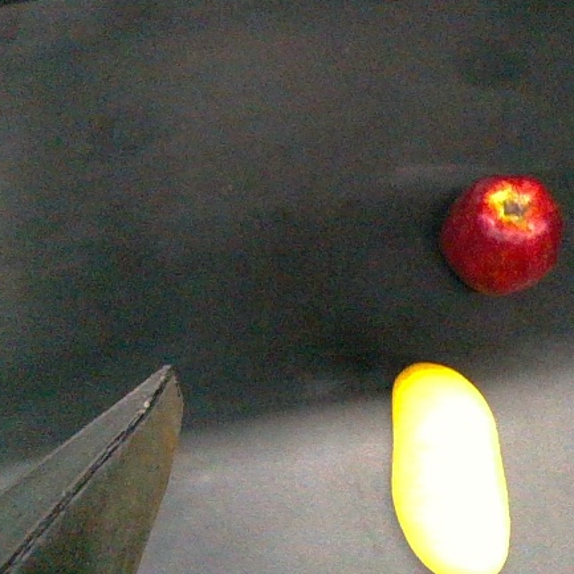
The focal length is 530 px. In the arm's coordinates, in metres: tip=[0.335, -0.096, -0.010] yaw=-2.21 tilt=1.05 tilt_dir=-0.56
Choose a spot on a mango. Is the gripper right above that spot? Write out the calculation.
Mango: pixel (450, 468)
Where the gripper would land: (404, 496)
Error right in the picture ≈ 0.025 m
Error up in the picture ≈ 0.012 m
Picture right, in the arm's axes = (cos(yaw), sin(yaw)) = (cos(-2.21), sin(-2.21)) = (-0.597, -0.803)
Picture up, in the arm's axes = (-sin(yaw), cos(yaw)) = (0.803, -0.597)
Move = error right * picture right + error up * picture up = 0.025 * (-0.597, -0.803) + 0.012 * (0.803, -0.597) = (-0.005, -0.027) m
New position = tip + move = (0.335, -0.096) + (-0.005, -0.027) = (0.330, -0.123) m
Distance to move = sqrt((-0.005)^2 + (-0.027)^2) = 0.027 m
Lined up (within 0.02 m)? 0.027 >= 0.02, so no
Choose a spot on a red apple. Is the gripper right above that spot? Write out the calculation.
Red apple: pixel (503, 232)
Where the gripper would land: (404, 496)
Error right in the picture ≈ 0.064 m
Error up in the picture ≈ 0.137 m
Picture right, in the arm's axes = (cos(yaw), sin(yaw)) = (cos(-2.21), sin(-2.21)) = (-0.597, -0.803)
Picture up, in the arm's axes = (-sin(yaw), cos(yaw)) = (0.803, -0.597)
Move = error right * picture right + error up * picture up = 0.064 * (-0.597, -0.803) + 0.137 * (0.803, -0.597) = (0.072, -0.133) m
New position = tip + move = (0.335, -0.096) + (0.072, -0.133) = (0.407, -0.229) m
Distance to move = sqrt(0.072^2 + (-0.133)^2) = 0.151 m
Lined up (within 0.02 m)? 0.151 >= 0.02, so no
